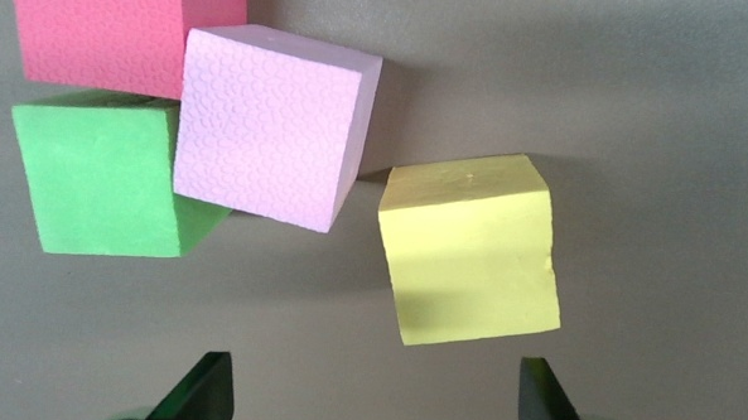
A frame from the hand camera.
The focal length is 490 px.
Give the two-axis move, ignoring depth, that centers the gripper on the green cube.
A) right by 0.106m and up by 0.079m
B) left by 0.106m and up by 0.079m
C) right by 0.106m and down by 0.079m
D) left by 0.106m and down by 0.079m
B
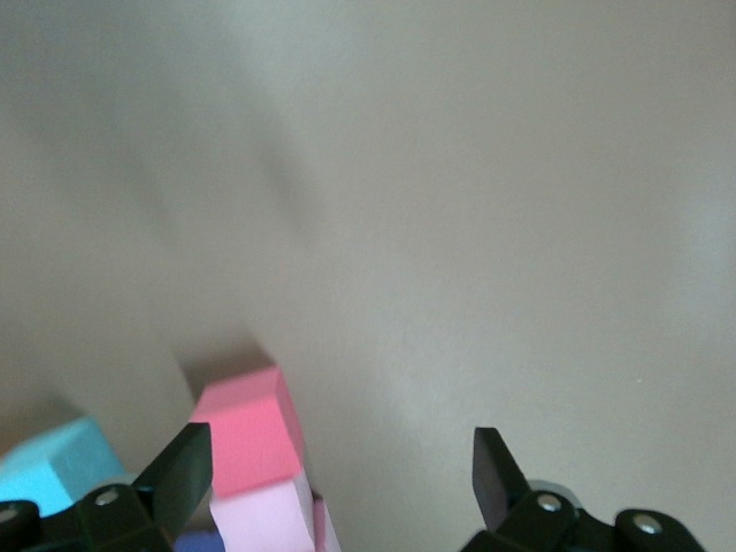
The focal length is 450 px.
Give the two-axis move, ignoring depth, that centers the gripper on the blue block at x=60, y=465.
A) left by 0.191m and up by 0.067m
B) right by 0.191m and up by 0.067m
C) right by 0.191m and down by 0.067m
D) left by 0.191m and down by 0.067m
D
